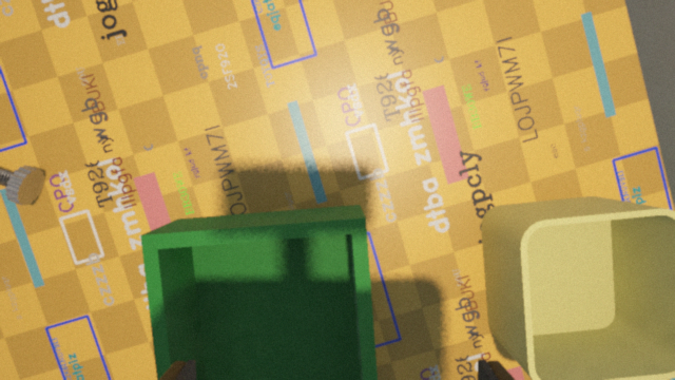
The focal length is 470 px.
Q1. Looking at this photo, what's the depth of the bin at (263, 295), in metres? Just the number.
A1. 0.30

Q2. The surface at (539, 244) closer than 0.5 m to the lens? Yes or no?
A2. Yes.

